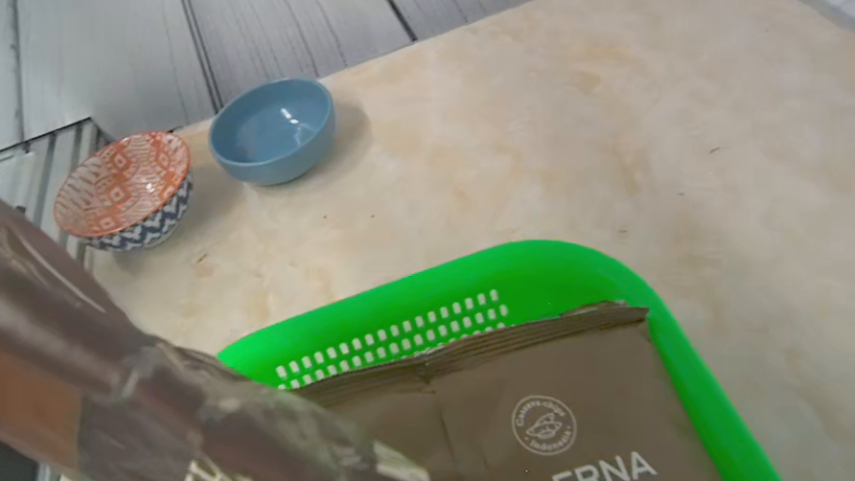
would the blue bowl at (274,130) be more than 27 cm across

No.

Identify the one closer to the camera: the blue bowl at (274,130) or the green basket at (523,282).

Closer: the green basket

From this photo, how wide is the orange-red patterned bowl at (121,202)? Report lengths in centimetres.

I'd say 11.5 cm.

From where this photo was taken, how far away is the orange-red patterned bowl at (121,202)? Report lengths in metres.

Depth: 0.521 m.

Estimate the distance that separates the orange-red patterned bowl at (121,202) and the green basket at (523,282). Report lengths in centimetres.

Roughly 34.4 cm in a straight line.

